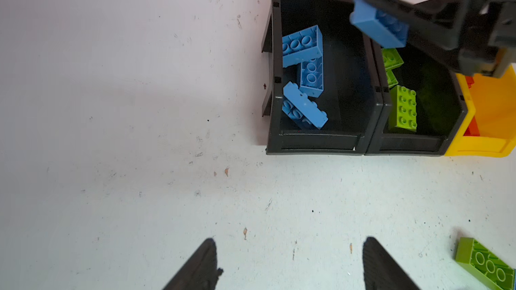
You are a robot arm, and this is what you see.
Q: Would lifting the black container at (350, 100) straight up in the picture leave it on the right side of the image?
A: yes
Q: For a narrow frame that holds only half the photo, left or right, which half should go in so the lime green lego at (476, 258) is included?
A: right
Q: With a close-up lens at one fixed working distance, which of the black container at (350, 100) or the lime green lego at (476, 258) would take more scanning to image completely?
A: the black container
